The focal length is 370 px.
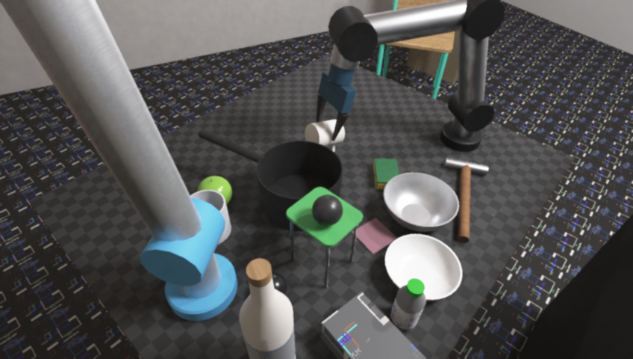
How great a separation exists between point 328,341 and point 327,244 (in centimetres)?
17.7

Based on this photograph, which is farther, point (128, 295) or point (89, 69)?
point (128, 295)

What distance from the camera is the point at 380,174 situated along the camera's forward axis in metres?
0.97

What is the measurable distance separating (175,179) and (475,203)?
733 mm

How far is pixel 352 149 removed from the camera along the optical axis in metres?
1.09

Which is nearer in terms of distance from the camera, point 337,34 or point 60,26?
point 60,26

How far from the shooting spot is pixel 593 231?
1.79 meters

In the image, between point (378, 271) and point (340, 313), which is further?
point (378, 271)

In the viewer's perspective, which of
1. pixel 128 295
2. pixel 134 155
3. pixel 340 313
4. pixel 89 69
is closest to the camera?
pixel 89 69

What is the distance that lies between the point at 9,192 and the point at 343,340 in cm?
208.4

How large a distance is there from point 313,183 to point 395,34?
1.344ft

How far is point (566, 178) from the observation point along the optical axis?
2.06m

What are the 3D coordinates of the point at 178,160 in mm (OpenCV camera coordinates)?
(-387, -54, 1043)

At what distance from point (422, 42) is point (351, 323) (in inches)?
78.11

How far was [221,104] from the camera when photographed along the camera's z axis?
2534mm

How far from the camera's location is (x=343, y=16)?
811 mm

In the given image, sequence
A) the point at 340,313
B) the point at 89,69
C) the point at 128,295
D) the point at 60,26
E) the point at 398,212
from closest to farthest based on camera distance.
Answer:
the point at 60,26, the point at 89,69, the point at 340,313, the point at 128,295, the point at 398,212

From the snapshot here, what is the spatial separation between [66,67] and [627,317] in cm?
91.9

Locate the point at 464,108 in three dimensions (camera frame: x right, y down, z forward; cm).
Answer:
(40.5, -19.5, 101.4)

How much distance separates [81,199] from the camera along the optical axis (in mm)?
932

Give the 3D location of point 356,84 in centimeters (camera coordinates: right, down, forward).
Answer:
(14.7, -35.0, 136.3)

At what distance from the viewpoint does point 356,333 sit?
2.084 ft

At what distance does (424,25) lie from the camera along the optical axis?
81.8cm
